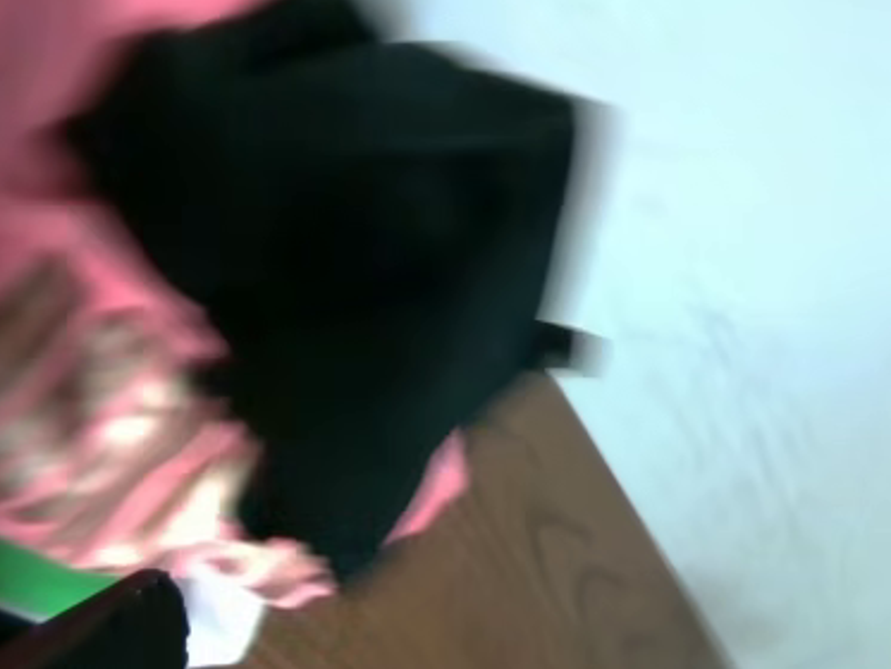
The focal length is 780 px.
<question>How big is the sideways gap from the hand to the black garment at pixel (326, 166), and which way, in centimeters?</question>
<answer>5.2 cm to the left</answer>
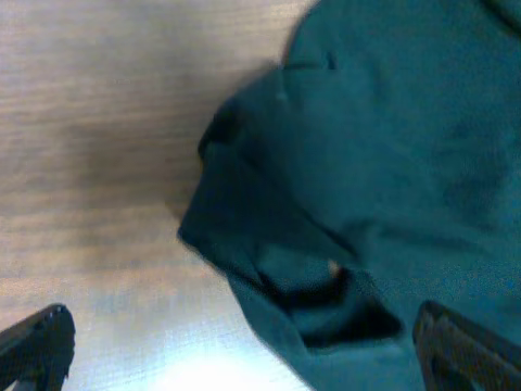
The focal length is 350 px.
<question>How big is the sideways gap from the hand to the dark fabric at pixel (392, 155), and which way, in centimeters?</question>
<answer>10.0 cm to the right</answer>
